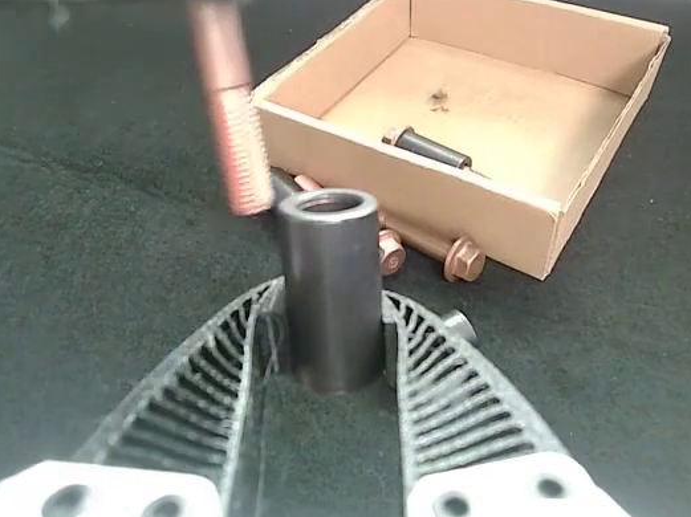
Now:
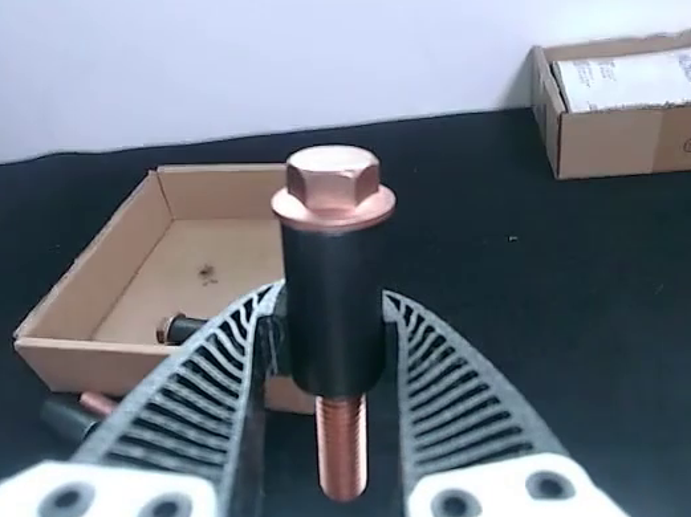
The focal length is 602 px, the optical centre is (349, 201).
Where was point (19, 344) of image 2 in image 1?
[254, 103]
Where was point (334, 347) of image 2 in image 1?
moved
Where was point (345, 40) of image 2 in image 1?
out of view
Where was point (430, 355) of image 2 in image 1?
on the gripper
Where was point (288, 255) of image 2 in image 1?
on the gripper
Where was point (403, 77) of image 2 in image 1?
out of view
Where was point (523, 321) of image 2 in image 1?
out of view
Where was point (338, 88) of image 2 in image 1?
out of view
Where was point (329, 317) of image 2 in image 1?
moved
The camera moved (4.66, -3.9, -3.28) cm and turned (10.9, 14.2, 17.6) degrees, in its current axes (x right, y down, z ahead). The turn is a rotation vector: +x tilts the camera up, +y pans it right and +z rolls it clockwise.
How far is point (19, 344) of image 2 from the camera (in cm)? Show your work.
Same point in image 1: (254, 103)
Lens distortion: small
With the camera's turn undone = (254, 103) rotated by (-10.9, -14.2, -17.6) degrees = (85, 274)
Parallax in y = 274 - 344 = -70 px
Pixels from centre = 274 - 201 = 73 px
Depth = (focal length * move down - pixels from centre * move ahead) / parallax = (602 * (-3.9) - 73 * (-3.28)) / (-70) = (-2347.8 - (-239.44)) / (-70) = -2108.36 / (-70) = 30.1 cm
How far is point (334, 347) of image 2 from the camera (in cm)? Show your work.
Same point in image 1: it moved, so can't triangulate
Estimated depth ≈ 11.5 cm
